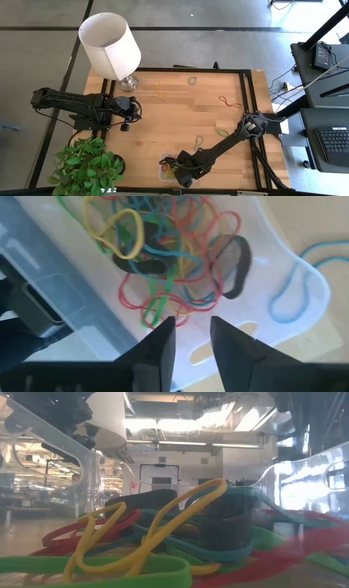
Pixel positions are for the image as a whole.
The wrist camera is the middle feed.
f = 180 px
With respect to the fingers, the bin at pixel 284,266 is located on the right.
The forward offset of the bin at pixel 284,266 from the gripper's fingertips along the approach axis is 67 mm.
